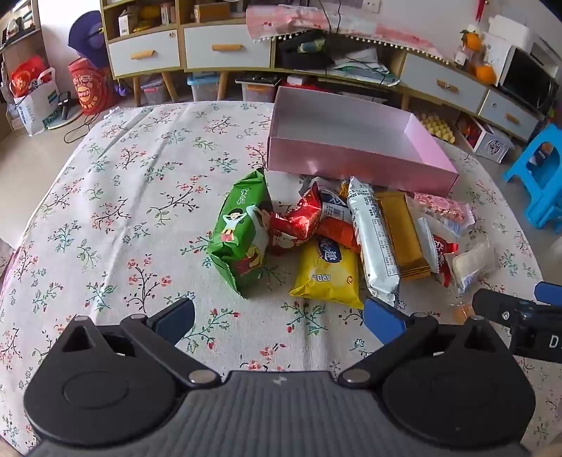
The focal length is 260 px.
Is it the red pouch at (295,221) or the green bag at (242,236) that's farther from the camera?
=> The red pouch
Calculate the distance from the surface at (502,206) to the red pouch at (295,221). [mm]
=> About 404 millimeters
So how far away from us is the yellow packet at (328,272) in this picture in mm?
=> About 215 millimeters
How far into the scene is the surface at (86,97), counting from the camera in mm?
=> About 966 millimeters
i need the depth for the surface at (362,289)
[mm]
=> About 232 millimeters
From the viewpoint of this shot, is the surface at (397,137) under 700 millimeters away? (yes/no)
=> Yes
